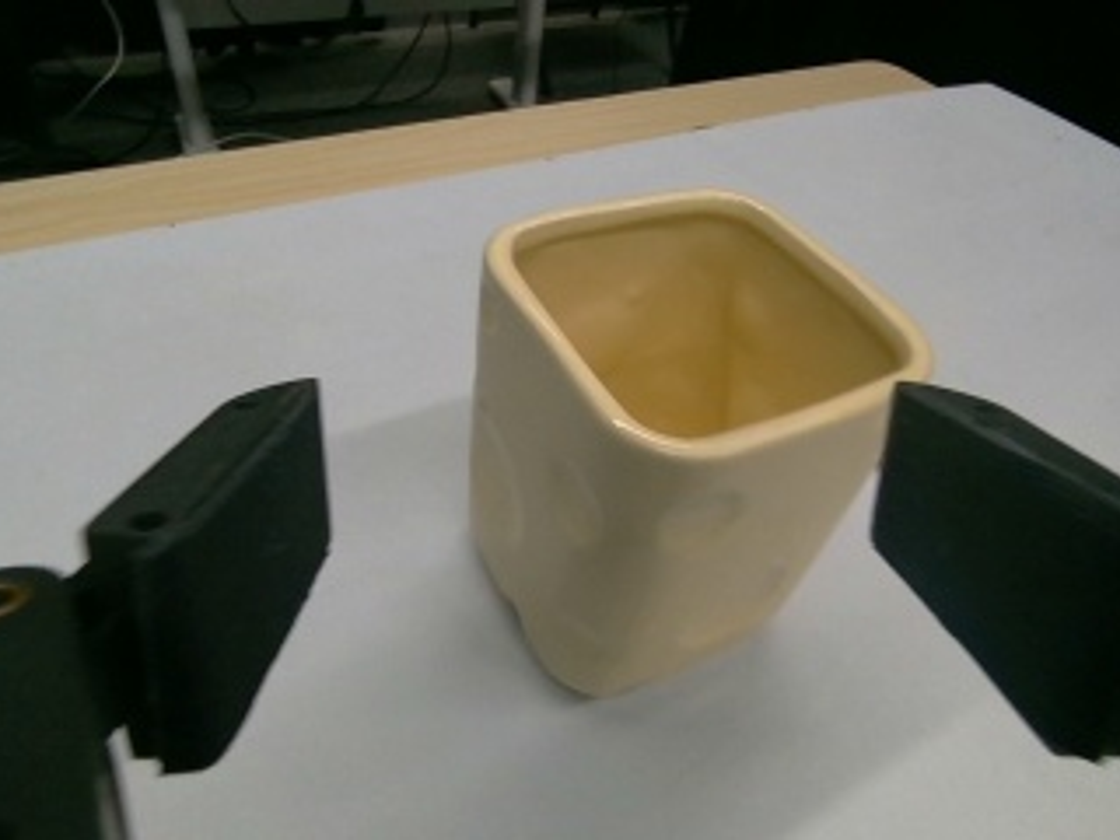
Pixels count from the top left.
Input: How much jaw opening does the cup require? Answer in m. Roughly is fine.
Output: 0.10 meters.
Input: What's the depth of the cup in this frame? Answer in m. Roughly is fine.
Output: 0.23 meters.
